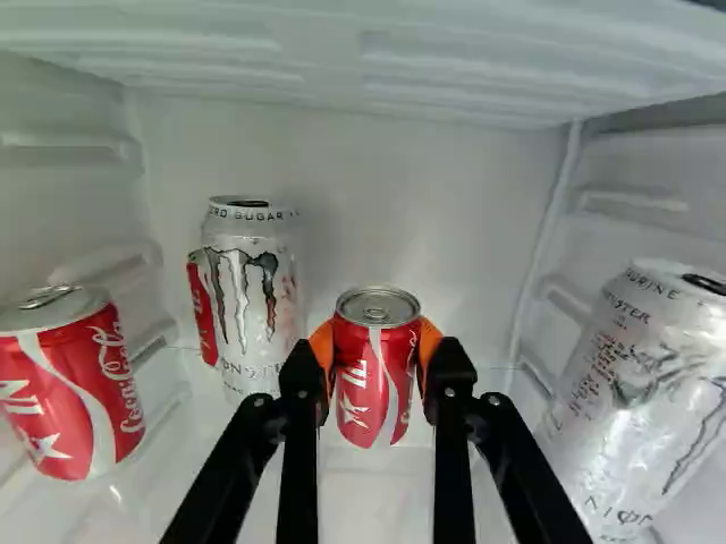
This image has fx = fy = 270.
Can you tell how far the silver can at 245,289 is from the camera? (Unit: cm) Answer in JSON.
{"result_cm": 15.5}
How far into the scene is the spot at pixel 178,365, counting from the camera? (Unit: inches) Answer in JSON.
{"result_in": 11.5}
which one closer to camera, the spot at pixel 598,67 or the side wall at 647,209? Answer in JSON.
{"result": "spot at pixel 598,67"}
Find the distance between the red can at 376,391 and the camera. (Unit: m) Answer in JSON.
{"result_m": 0.164}
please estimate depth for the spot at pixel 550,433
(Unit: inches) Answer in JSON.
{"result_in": 6.0}
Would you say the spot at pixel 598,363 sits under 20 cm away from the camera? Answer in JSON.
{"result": true}
